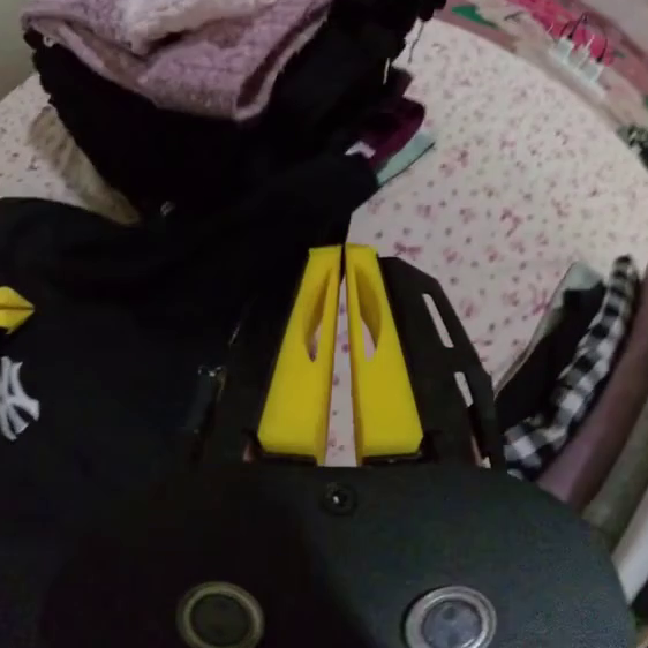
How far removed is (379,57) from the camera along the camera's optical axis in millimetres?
188

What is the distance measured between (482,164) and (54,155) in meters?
0.61

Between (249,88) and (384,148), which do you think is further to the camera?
(384,148)

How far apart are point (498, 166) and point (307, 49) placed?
0.34m

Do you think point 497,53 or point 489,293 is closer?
point 489,293

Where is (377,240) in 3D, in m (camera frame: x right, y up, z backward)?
(0.056, 0.086, -0.327)

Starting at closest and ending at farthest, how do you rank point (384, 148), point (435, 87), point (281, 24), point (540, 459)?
point (281, 24) < point (540, 459) < point (384, 148) < point (435, 87)

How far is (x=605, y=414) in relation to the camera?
0.20 metres

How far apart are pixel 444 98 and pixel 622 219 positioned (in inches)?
14.13

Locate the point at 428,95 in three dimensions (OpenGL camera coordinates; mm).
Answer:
(159, 336, -386)

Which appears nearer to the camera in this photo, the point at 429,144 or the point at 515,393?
the point at 515,393

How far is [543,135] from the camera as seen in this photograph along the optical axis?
1.283ft

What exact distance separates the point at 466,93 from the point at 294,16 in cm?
41.9

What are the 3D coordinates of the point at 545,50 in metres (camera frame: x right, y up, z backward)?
(0.735, 0.836, -0.630)

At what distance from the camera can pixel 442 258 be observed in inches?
12.91

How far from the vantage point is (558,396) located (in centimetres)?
24.3

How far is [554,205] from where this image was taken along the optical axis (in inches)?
14.12

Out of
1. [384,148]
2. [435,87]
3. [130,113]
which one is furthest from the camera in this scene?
[435,87]

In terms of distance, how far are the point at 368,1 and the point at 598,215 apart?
1.494 ft

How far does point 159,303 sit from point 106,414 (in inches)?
4.74

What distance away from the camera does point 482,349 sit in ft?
1.01

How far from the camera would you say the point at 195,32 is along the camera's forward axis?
0.12 m

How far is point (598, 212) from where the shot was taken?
366 millimetres
